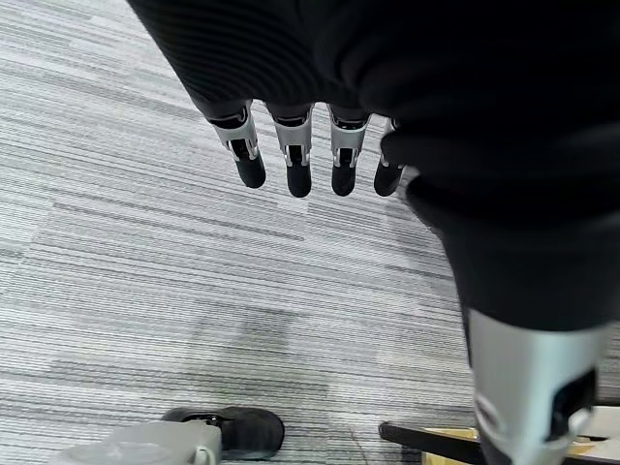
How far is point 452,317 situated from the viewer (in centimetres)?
70.4

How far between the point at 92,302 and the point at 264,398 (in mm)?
338

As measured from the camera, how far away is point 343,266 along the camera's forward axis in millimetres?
675

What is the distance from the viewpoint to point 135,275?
0.553 meters

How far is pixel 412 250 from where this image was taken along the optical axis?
0.743m

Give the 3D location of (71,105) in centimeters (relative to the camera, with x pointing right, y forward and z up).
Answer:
(-52.3, 64.6, 30.9)

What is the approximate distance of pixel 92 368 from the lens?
484 mm

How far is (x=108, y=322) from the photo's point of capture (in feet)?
1.687

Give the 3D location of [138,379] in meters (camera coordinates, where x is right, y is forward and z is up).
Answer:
(-0.291, 0.495, -0.210)

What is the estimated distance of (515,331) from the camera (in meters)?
0.064

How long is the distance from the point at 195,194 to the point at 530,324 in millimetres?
672

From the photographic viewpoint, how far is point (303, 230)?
68.3cm

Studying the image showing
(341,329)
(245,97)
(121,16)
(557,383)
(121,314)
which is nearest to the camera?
(557,383)

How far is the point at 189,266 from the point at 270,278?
157mm

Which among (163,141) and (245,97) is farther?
(163,141)

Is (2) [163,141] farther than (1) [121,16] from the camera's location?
No

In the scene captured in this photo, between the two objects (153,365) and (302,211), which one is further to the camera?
(302,211)

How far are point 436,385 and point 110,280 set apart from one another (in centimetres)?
65.9

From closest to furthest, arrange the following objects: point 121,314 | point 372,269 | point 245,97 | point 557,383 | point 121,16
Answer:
1. point 557,383
2. point 245,97
3. point 121,314
4. point 372,269
5. point 121,16

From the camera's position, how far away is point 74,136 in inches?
24.49

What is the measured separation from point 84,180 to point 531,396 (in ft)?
2.444

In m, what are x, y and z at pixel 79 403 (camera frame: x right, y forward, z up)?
(-0.361, 0.463, -0.234)

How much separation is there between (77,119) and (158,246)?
337 millimetres
